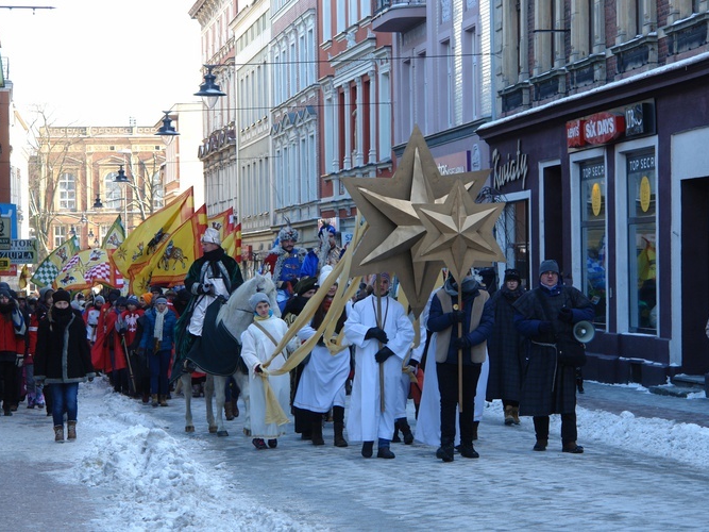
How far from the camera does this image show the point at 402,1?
38.6m

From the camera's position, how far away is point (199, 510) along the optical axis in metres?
10.9

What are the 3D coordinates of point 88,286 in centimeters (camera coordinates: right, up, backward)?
(-718, -56, -4269)

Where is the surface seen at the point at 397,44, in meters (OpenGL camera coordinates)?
(1.12, 5.82, -41.40)

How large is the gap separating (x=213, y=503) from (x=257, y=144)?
56.1 m

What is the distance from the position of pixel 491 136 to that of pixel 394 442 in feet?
54.9

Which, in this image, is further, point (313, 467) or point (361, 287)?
point (361, 287)

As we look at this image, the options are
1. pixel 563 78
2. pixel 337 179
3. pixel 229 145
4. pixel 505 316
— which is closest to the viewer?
pixel 505 316

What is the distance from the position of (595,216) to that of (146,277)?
28.8ft

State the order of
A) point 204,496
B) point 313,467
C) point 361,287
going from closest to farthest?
point 204,496 → point 313,467 → point 361,287

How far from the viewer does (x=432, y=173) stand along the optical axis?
14989mm

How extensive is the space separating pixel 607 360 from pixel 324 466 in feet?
40.2

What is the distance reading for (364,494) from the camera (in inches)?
473

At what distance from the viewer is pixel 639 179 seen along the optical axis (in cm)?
2495

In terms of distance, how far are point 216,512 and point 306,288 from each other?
20.8ft

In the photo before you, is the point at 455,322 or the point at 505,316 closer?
the point at 455,322

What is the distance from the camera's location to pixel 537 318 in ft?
48.3

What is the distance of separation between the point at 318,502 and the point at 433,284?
13.5ft

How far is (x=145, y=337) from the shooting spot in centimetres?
2441

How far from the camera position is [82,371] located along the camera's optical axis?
17373 mm

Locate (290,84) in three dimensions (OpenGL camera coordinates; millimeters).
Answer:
(-2367, 6727, -58573)

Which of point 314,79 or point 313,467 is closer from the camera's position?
point 313,467

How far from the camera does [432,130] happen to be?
124 feet
